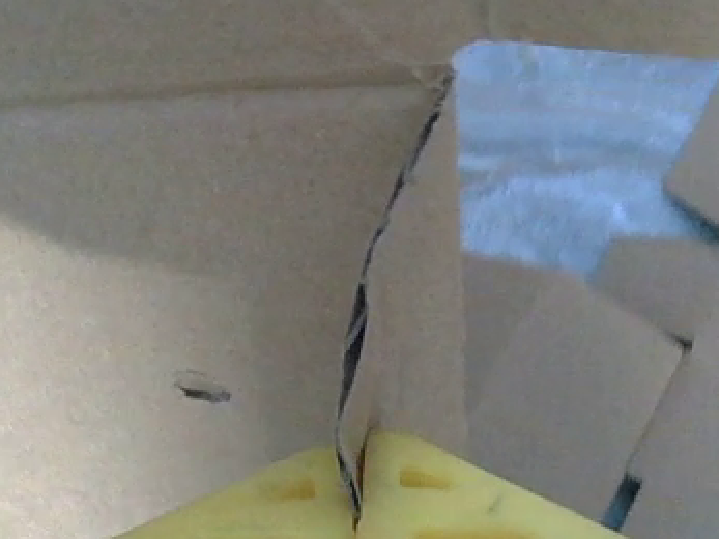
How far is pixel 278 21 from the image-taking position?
0.305 ft

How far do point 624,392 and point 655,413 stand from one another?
0.01 meters

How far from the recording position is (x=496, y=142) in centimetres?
37.4

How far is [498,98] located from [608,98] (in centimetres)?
5.2

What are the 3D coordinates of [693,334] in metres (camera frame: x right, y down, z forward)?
(0.120, 0.023, 0.297)

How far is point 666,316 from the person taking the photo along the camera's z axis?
30.2 centimetres

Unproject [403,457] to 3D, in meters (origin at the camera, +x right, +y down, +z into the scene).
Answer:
(0.005, 0.020, 0.089)

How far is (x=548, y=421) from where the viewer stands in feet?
0.93

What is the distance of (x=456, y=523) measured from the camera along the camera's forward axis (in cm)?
7.5

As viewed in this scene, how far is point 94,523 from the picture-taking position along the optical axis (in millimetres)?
144

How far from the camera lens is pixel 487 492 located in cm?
8.1

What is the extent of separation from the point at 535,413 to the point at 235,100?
0.21m

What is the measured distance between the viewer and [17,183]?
110 millimetres

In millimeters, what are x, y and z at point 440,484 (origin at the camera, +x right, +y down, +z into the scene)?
(8, 21, 83)

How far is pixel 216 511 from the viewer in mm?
78
